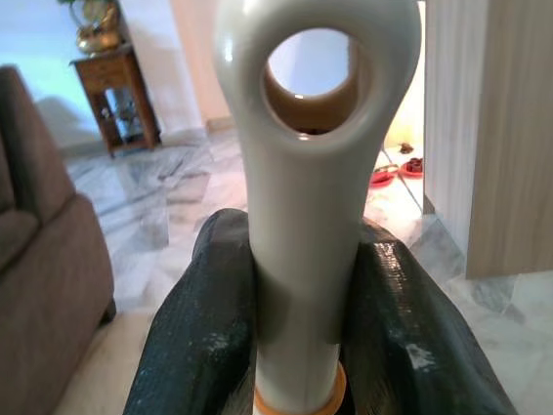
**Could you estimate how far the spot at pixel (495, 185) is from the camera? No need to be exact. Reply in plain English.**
Depth: 104 centimeters.

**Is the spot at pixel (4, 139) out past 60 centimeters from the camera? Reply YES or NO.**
YES.

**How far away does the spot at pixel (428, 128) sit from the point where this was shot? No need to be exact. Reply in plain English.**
I'd say 135 centimeters.

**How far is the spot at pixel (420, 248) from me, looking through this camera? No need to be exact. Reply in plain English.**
The camera is 137 centimeters from the spot at pixel (420, 248).

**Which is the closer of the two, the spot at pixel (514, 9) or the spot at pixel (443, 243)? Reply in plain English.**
The spot at pixel (514, 9) is closer.

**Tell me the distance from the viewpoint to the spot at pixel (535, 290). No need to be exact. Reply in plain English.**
It's about 113 centimeters away.

